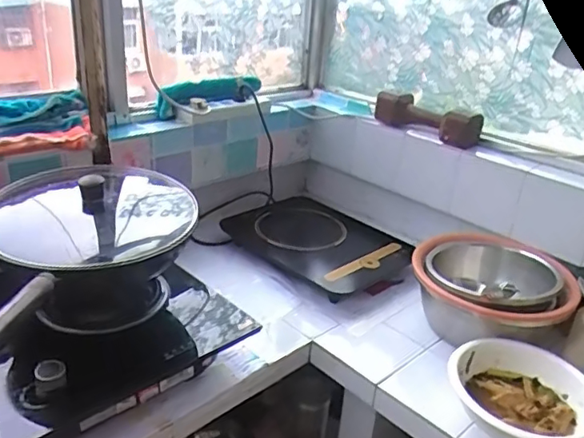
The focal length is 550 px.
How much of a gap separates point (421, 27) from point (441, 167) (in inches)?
13.22

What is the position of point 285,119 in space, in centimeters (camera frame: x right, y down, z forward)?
(-1.7, -25.0, 137.7)

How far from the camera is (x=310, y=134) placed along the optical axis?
143.2 cm

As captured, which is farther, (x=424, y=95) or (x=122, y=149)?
(x=424, y=95)

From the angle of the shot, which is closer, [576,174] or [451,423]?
[451,423]

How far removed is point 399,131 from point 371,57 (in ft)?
0.763

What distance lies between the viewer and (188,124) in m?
1.194

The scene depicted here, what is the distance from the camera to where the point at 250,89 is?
1.306 meters

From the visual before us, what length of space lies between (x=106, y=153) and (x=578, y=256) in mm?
912

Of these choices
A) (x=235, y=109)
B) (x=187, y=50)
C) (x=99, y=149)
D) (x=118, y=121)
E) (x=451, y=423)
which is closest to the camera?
(x=451, y=423)

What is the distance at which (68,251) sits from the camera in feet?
3.035

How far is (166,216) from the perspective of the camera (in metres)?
1.052

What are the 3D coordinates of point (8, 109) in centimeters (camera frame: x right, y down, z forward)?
(-50.1, -19.3, 97.0)

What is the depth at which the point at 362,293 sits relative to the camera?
1139 millimetres

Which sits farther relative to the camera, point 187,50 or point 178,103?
point 187,50

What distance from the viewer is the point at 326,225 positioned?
127.8cm

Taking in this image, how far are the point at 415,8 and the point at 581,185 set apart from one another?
21.56 inches

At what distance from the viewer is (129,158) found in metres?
1.099

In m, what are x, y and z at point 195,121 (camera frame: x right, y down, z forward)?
(-0.206, -0.208, 1.174)

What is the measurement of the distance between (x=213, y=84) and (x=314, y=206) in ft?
1.237

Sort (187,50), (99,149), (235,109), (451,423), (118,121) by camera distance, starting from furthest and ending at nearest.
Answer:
(187,50), (235,109), (118,121), (99,149), (451,423)

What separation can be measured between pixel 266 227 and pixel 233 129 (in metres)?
0.240

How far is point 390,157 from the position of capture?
4.410ft
